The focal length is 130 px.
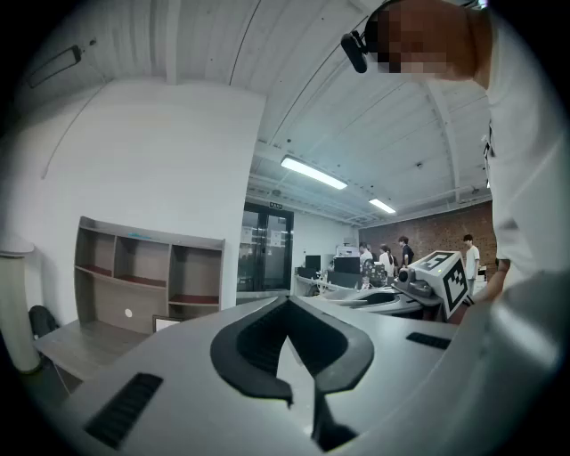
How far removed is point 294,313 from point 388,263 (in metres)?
3.630

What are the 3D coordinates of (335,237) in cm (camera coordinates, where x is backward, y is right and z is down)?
(-454.7, 176.1, 32.3)

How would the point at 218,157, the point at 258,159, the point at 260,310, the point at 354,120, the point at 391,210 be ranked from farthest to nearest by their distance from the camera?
the point at 391,210
the point at 258,159
the point at 354,120
the point at 218,157
the point at 260,310

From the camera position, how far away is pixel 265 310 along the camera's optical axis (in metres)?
0.084

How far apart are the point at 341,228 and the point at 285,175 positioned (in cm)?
327.1

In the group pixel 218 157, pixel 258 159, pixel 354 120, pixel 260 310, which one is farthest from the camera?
pixel 258 159

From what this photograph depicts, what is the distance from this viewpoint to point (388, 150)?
5.394 feet

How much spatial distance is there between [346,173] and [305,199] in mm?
1414

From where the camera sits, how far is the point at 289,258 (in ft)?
12.362

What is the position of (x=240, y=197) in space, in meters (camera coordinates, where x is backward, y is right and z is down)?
(-0.842, -0.289, -0.202)

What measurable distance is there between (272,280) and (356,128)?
3735mm

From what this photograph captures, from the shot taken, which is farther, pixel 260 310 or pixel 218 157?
pixel 218 157

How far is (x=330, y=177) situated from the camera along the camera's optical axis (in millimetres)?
1921

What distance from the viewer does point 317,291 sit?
3186 mm

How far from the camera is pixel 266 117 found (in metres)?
1.403

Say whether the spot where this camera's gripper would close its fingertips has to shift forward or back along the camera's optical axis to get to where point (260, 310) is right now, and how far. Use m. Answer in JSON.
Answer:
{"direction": "back", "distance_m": 0.026}

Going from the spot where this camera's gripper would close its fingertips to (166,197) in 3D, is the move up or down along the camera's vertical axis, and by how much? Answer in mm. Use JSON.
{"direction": "up", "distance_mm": 235}

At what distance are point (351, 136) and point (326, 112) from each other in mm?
539

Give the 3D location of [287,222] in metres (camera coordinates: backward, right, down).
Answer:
(-4.040, 0.062, -0.181)

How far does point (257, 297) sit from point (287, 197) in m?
2.825

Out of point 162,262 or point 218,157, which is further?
point 218,157

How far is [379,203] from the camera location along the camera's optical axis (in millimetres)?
2738

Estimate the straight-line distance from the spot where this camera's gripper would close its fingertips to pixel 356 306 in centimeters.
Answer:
10.7

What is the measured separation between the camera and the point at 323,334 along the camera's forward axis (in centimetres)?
6.1

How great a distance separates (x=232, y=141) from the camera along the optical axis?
2.861ft

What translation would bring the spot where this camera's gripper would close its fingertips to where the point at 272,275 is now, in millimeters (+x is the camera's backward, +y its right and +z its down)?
(-3482, -346, 1264)
